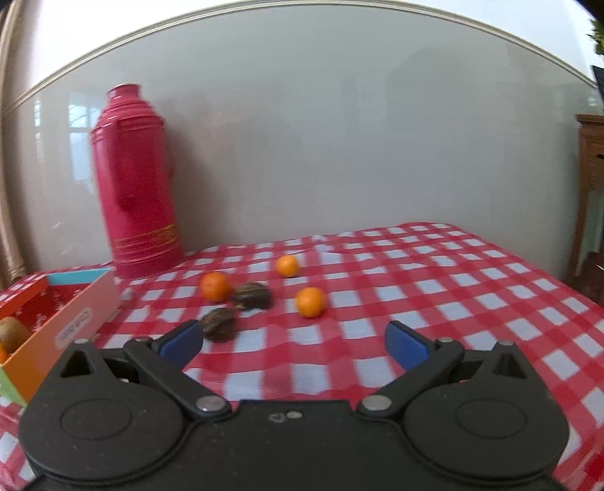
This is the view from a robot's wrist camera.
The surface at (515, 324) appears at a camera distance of 22 cm.
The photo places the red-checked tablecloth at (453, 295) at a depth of 30 cm.
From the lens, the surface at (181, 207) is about 57 cm away.
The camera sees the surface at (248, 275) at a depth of 42 cm.
